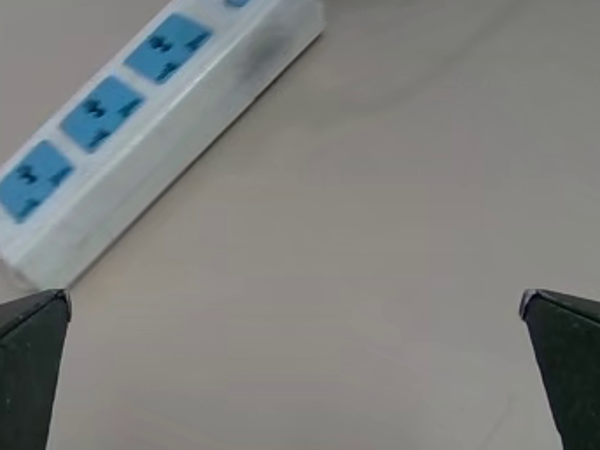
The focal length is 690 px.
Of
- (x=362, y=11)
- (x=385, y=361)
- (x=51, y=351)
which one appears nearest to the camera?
(x=51, y=351)

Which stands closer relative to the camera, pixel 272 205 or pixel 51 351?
pixel 51 351

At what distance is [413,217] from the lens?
0.872 ft

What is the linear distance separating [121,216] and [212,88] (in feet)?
0.221

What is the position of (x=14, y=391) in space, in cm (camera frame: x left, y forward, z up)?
(3.2, 7.5, -1.9)

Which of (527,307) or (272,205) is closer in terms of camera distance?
(527,307)

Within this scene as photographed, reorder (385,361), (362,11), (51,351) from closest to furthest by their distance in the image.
(51,351) → (385,361) → (362,11)

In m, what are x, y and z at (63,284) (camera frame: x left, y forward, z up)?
(0.101, 0.288, -0.026)

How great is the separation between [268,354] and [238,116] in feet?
0.388

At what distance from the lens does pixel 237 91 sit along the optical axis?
307 mm

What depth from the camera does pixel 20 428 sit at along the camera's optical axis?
0.251 ft

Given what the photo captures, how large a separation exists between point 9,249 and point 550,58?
0.230 m

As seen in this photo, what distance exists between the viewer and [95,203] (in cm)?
28.3

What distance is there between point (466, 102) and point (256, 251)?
103 millimetres

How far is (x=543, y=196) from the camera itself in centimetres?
25.6

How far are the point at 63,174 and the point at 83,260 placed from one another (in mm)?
37

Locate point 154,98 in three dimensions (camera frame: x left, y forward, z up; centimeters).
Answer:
(6.2, 29.4, 5.4)

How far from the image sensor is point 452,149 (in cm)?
27.7

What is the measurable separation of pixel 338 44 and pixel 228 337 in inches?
5.77

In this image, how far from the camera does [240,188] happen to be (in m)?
0.296

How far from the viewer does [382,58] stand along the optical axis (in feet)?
1.020

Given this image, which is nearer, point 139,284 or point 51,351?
point 51,351

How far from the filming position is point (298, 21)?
31.4cm
